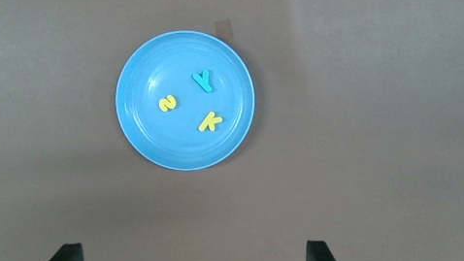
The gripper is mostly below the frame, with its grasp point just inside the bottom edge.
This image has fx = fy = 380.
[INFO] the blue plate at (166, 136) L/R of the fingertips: left
